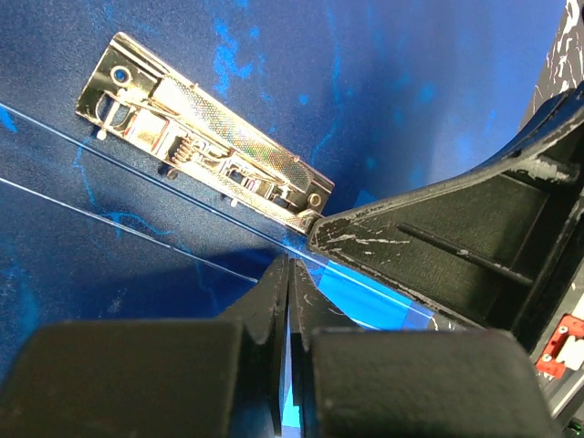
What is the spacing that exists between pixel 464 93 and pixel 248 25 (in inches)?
5.53

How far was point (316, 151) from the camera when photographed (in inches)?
6.02

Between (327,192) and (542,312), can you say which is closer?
(542,312)

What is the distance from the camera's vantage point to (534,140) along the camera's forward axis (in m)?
0.12

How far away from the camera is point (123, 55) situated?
10.7cm

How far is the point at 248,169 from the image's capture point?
0.445 ft

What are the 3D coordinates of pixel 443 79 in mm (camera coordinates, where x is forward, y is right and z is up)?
(195, 83, 79)

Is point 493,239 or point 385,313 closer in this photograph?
point 493,239

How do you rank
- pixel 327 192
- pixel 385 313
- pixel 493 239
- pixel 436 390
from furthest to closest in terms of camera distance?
pixel 385 313
pixel 327 192
pixel 493 239
pixel 436 390

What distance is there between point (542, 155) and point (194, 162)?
11.7 cm

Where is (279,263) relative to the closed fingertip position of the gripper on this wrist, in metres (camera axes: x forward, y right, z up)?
(-0.014, -0.003, 0.004)

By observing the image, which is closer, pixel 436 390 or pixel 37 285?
pixel 436 390

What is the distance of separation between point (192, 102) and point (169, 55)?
1.6cm

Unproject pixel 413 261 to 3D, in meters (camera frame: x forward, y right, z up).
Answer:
(0.134, 0.045, -0.015)

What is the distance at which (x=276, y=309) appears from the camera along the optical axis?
0.09 metres

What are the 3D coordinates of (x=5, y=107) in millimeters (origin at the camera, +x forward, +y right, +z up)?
(94, -77, 31)

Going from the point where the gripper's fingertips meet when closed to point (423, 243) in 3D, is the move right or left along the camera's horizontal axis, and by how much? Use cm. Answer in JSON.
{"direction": "right", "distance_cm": 5.1}

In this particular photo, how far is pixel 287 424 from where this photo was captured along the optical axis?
0.16 m

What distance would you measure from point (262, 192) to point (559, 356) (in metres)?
0.11

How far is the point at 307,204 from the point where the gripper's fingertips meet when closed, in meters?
0.03

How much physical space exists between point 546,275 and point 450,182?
0.141 ft

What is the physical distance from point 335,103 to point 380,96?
2.9cm

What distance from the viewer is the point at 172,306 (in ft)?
0.41

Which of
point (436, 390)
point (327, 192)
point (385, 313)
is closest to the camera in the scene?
point (436, 390)

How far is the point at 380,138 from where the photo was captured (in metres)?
0.17

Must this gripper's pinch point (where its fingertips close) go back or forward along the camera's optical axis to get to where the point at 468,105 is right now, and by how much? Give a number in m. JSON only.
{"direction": "forward", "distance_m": 0.062}

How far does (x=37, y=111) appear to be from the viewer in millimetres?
98
